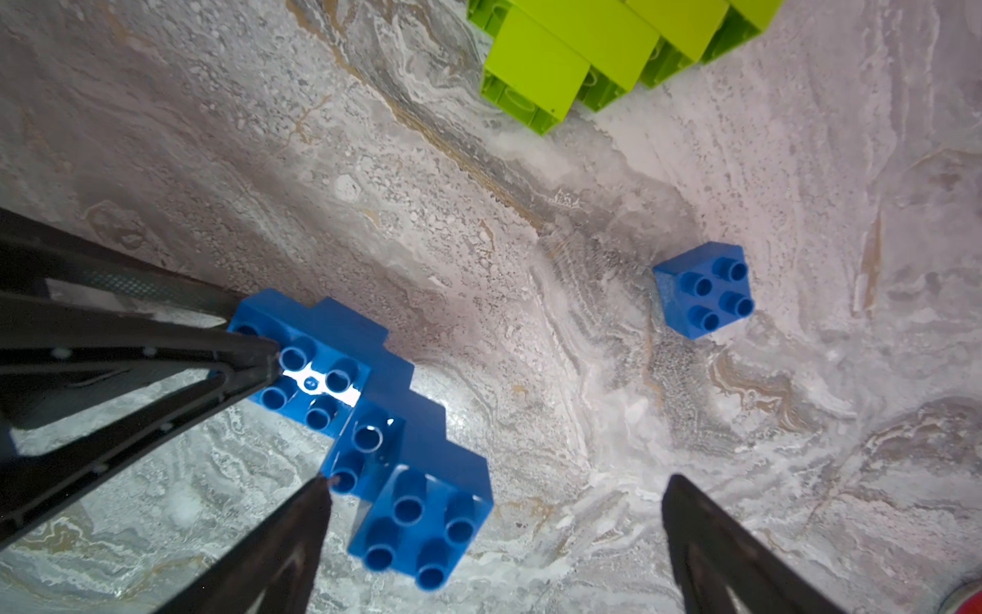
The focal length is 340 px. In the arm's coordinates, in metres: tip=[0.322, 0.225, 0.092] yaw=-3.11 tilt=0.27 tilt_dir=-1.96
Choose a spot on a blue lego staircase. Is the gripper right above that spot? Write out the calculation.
Blue lego staircase: pixel (404, 425)
Going straight down, the gripper lands at: (490, 477)
Offset right in the image ≈ -0.027 m
Offset up in the image ≈ 0.011 m
Image right, in the arm's axes = (cos(yaw), sin(yaw)) = (cos(-3.11), sin(-3.11)) = (-1.000, -0.032)
Image up, in the arm's axes = (-sin(yaw), cos(yaw)) = (0.032, -1.000)
Move = offset right × image right + offset up × image up = -0.027 × (-1.000, -0.032) + 0.011 × (0.032, -1.000) = (0.027, -0.010) m
New position = tip + move = (0.322, 0.225) + (0.027, -0.010) = (0.349, 0.215) m
Length of the move = √(0.027² + (-0.010)²) = 0.029 m
Lined up (within 0.02 m)? 0.029 ≥ 0.02, so no
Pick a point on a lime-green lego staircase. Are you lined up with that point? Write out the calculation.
Lime-green lego staircase: pixel (584, 47)
Going straight down, the gripper lands at: (490, 477)
Offset right in the image ≈ 0.034 m
Offset up in the image ≈ 0.122 m
Image right, in the arm's axes = (cos(yaw), sin(yaw)) = (cos(-3.11), sin(-3.11)) = (-1.000, -0.032)
Image up, in the arm's axes = (-sin(yaw), cos(yaw)) = (0.032, -1.000)
Move = offset right × image right + offset up × image up = 0.034 × (-1.000, -0.032) + 0.122 × (0.032, -1.000) = (-0.030, -0.123) m
New position = tip + move = (0.322, 0.225) + (-0.030, -0.123) = (0.292, 0.102) m
Length of the move = √((-0.030)² + (-0.123)²) = 0.127 m
Lined up (within 0.02 m)? 0.127 ≥ 0.02, so no
